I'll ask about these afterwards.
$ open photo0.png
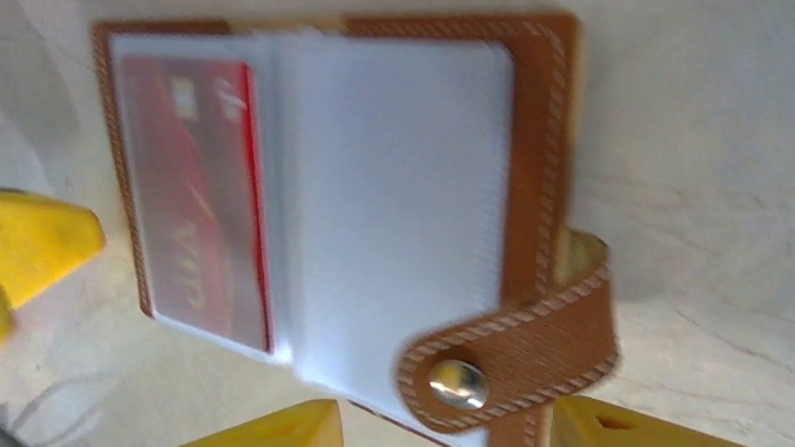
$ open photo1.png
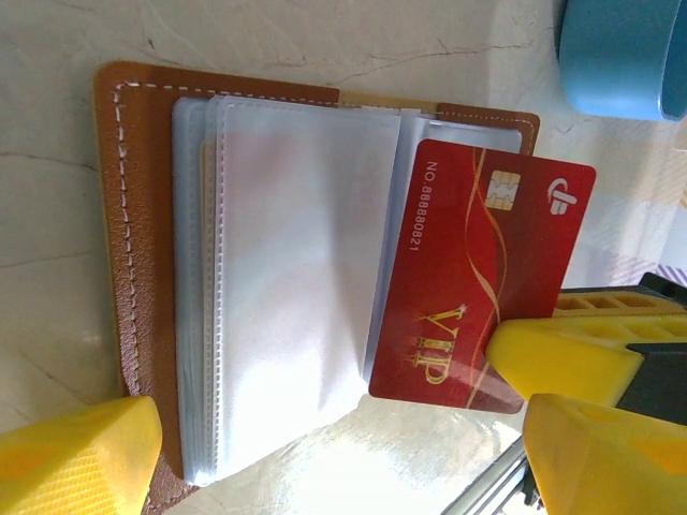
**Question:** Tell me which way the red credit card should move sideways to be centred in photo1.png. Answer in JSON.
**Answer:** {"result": "left"}

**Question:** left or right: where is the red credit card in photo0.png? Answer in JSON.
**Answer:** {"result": "left"}

